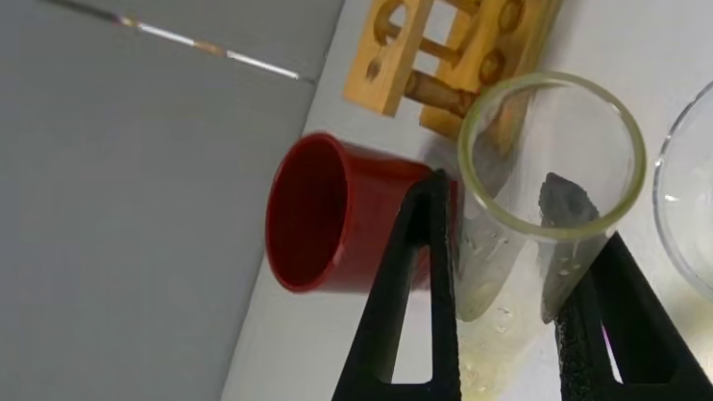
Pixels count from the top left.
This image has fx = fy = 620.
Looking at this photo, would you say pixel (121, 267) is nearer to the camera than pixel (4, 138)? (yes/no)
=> no
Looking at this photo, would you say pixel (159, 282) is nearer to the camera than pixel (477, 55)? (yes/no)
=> no
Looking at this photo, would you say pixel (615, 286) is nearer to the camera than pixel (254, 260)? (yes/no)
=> yes
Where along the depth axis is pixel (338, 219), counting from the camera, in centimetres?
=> 37
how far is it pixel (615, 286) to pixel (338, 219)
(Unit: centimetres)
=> 28
